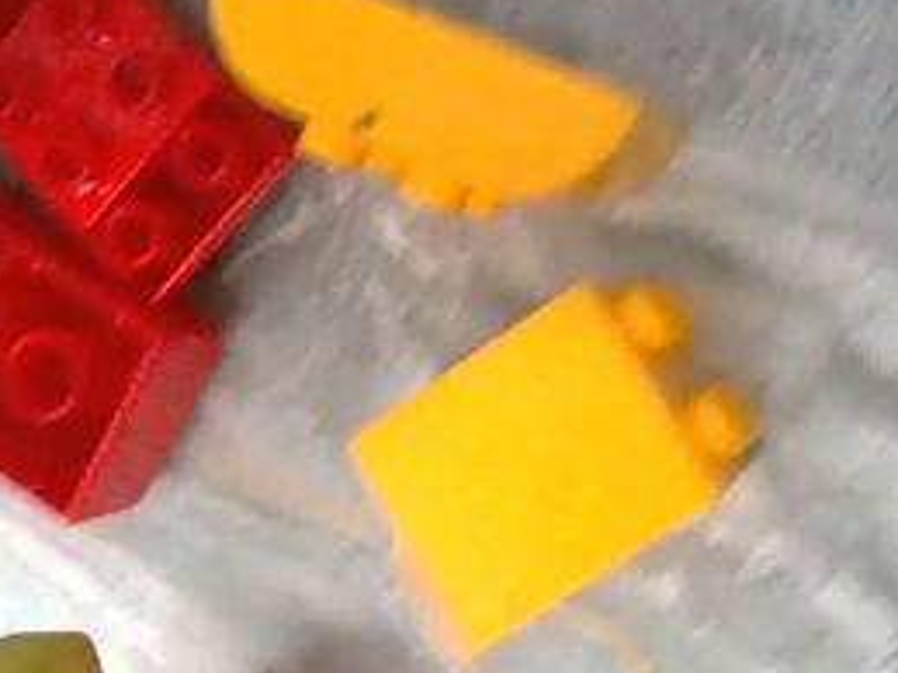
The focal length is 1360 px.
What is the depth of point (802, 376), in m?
0.193
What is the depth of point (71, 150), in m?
0.201
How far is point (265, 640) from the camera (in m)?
0.210
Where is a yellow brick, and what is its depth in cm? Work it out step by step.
Location: (542, 459)
Edge pixels: (399, 557), (687, 365)
Span in the image = √((687 − 399)² + (557 − 365)²) = 346 px
Physical span ≈ 4.4 cm
Depth = focal length × physical span ÷ span in the image = 1360 × 4.4 ÷ 346 = 17.3 cm
